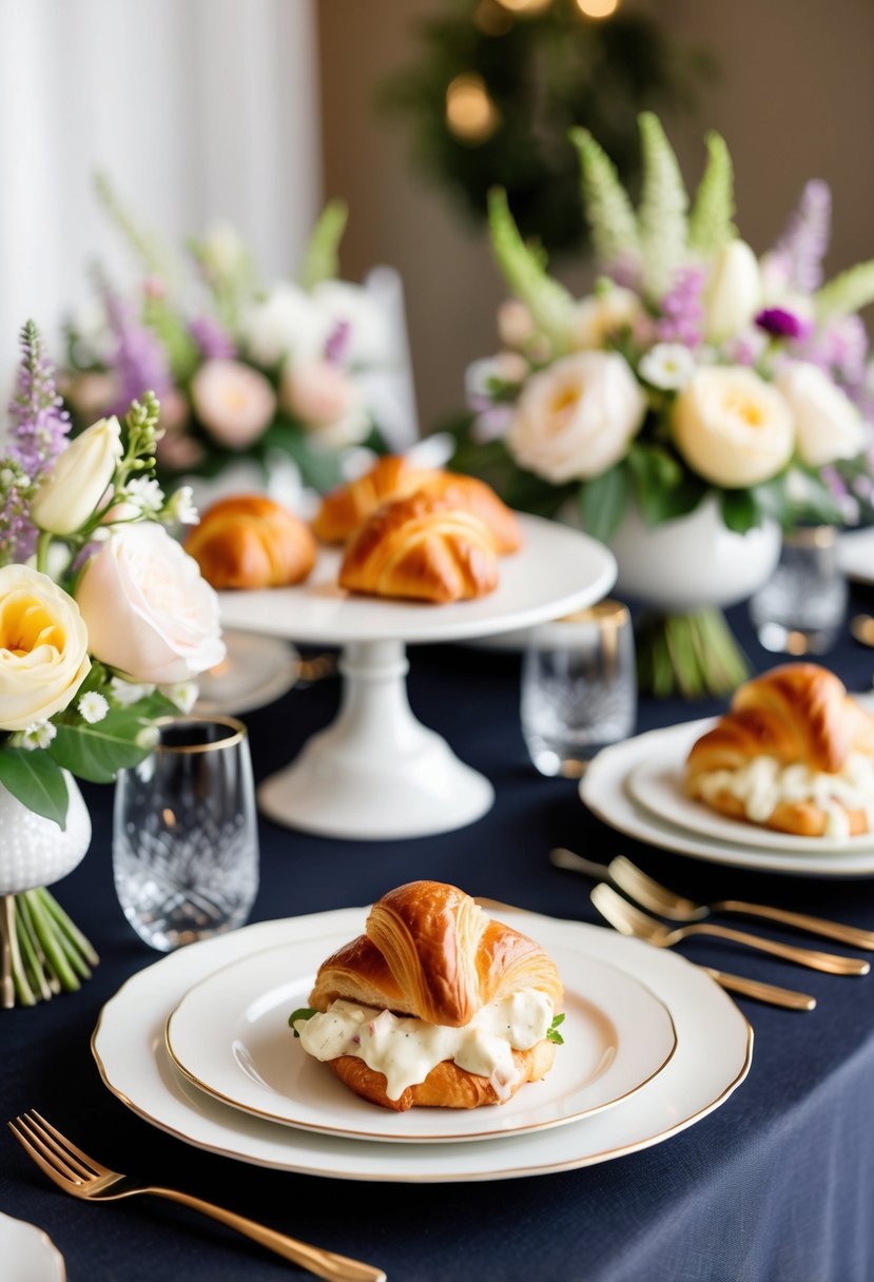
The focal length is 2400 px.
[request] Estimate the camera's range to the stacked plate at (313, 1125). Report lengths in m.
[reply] 1.01 m
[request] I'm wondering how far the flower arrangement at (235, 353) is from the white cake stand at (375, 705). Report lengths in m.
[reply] 0.55 m
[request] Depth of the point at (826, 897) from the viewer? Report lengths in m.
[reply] 1.32 m
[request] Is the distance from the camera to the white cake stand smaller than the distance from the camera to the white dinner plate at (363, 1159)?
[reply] nope
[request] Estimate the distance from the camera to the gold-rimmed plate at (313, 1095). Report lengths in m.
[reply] 1.05 m
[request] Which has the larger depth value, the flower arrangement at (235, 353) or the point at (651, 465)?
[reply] the flower arrangement at (235, 353)
